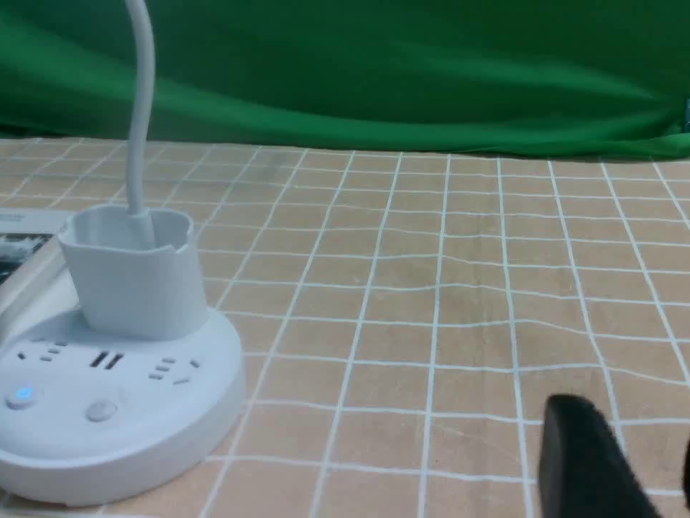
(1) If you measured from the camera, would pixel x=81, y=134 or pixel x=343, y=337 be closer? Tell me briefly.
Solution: It looks like pixel x=343, y=337 is nearer.
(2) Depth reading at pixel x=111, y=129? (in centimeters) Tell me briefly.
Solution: It's about 70 centimetres away.
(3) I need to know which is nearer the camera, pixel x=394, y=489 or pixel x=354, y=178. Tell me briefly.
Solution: Going with pixel x=394, y=489.
